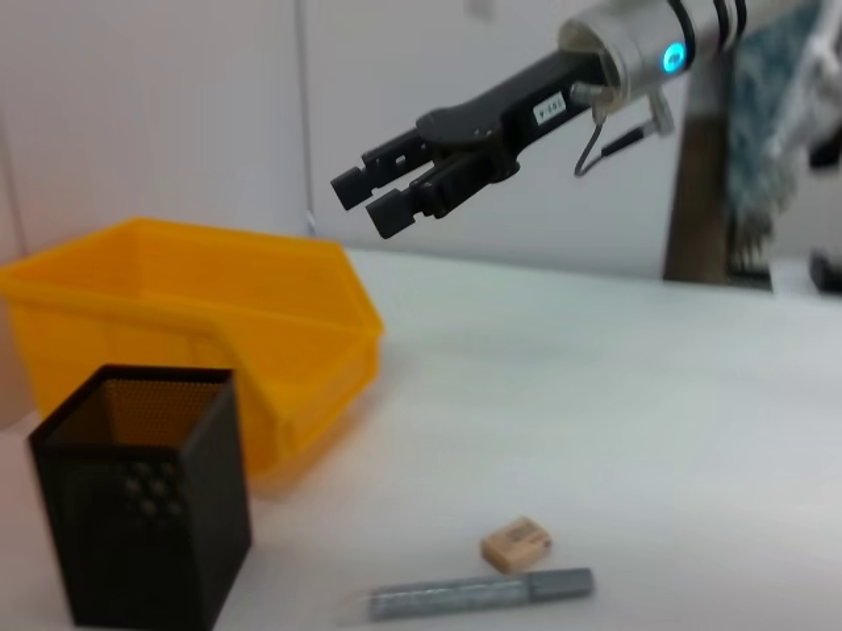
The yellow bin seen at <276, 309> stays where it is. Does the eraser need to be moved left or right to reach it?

left

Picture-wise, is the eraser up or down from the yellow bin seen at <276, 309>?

down

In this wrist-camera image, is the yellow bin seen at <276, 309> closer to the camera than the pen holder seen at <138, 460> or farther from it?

farther

